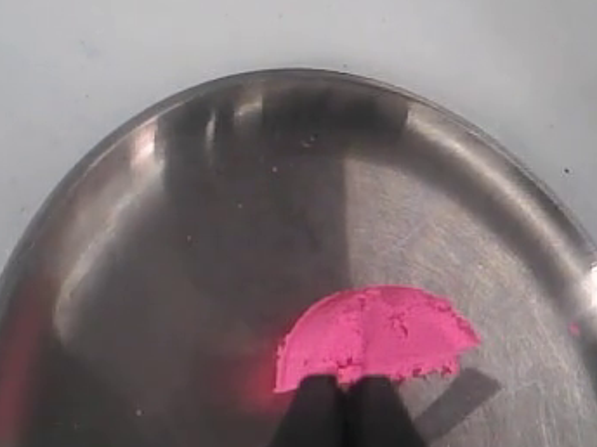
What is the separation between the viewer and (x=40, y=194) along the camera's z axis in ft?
0.821

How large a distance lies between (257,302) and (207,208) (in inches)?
1.36

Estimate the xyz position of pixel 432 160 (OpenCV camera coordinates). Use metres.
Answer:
(0.052, -0.025, 0.327)

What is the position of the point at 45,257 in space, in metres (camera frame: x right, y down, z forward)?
(-0.070, 0.009, 0.242)

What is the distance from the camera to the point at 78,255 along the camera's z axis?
0.814 ft

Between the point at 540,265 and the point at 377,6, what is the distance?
5.07 inches

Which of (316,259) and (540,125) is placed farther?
(540,125)

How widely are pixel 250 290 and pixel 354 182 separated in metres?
0.064

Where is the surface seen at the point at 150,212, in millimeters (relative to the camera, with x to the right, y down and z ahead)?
(-46, -4, 265)

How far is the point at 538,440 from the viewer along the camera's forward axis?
30.6 cm

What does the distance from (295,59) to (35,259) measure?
0.132 m

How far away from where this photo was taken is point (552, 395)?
0.318 meters

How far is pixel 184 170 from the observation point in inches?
10.89

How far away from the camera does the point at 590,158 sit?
15.49 inches

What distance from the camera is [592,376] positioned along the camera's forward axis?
328 millimetres

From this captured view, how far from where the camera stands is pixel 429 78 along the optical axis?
0.359 m

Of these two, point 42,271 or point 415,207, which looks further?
point 415,207

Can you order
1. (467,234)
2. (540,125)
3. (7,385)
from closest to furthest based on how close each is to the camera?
(7,385) < (467,234) < (540,125)

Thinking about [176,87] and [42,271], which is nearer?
[42,271]

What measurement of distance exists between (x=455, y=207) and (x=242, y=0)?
0.373ft

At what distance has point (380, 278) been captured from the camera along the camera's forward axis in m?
0.301

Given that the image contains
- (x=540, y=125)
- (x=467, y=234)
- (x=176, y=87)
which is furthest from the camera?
(x=540, y=125)

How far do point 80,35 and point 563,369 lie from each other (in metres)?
0.213
